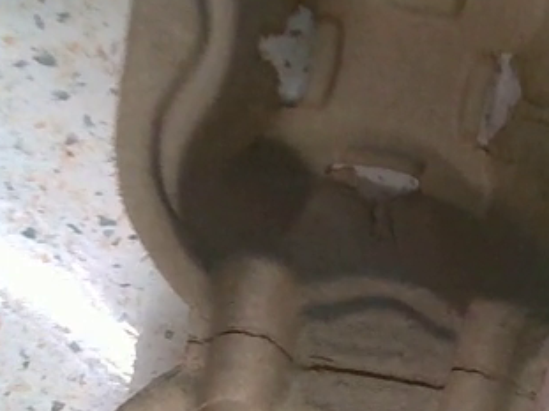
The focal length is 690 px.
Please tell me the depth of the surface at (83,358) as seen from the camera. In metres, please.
About 0.172 m from the camera.
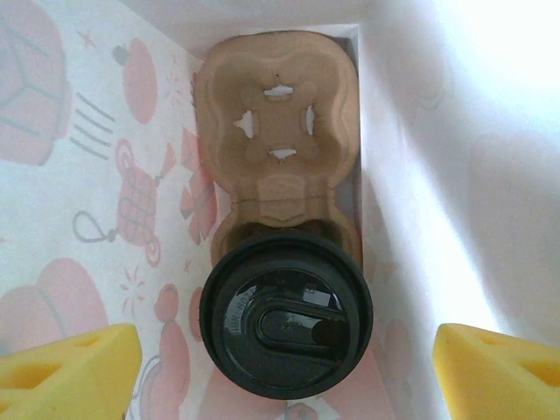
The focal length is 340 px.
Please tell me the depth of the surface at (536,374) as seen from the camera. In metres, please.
About 0.069 m from the camera.
